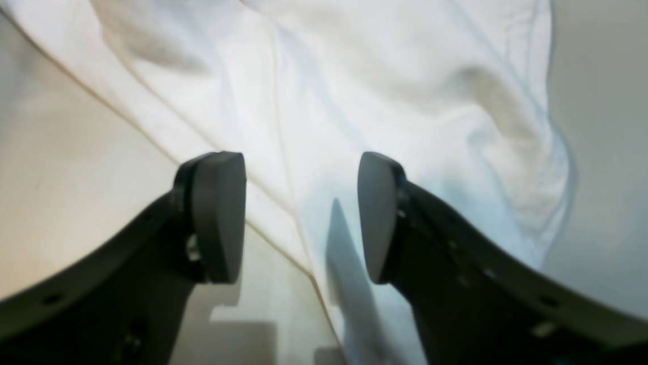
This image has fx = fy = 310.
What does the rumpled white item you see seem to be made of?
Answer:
Woven or knitted fabric
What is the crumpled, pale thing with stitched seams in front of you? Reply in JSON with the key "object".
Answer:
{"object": "a piece of cloth, possibly a garment"}
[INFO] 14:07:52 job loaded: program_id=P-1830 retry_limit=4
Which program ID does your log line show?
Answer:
The log line shows program ID P-1830.
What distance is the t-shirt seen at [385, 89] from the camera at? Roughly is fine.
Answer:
~191 millimeters
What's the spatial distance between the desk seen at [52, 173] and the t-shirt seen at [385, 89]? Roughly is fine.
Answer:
~200 millimeters
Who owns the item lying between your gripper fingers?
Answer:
I can't tell who owns it from a photo.
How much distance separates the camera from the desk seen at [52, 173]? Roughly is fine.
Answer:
~171 millimeters
